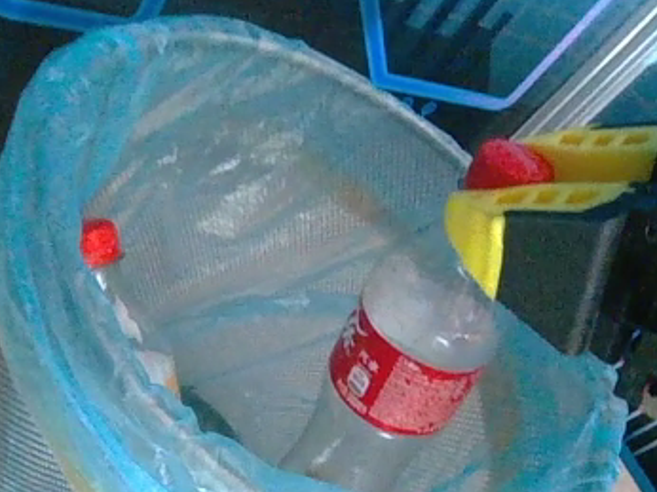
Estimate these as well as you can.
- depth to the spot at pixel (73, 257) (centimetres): 22
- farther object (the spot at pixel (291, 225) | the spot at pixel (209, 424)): spot at pixel (209, 424)
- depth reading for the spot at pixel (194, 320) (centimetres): 47
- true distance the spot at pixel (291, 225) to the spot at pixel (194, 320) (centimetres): 10
